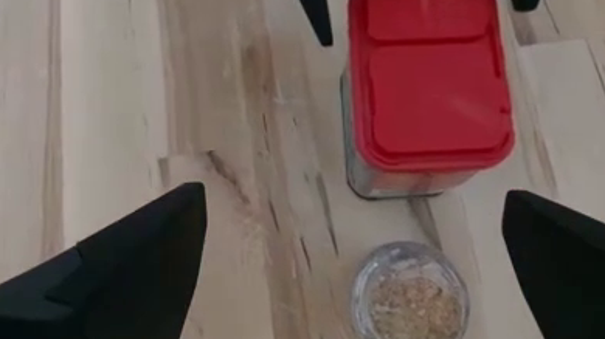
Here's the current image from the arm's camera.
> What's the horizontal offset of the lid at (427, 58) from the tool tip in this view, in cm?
2.5 to the right
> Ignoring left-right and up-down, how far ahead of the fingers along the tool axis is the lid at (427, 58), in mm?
58
